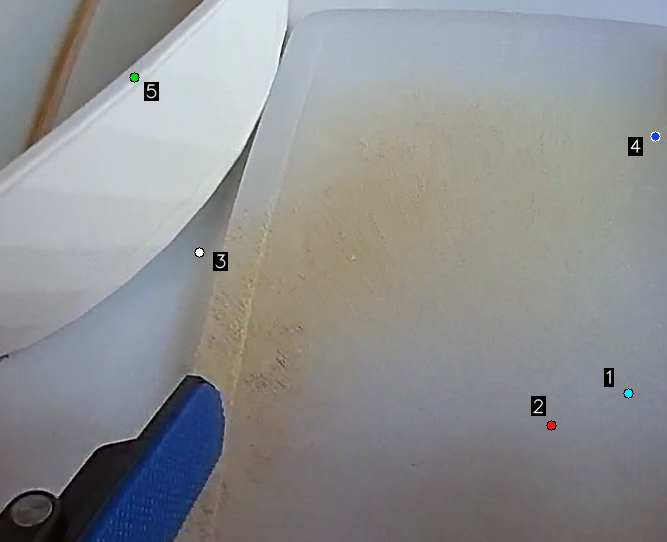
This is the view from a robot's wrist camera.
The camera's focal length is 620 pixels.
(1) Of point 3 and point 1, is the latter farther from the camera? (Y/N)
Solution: N.
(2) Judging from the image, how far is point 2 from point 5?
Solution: 12.9 centimetres
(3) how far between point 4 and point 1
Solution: My estimate is 9.3 centimetres.
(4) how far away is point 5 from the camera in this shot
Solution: Around 12.8 centimetres.
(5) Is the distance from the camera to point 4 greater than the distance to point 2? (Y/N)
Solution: Y.
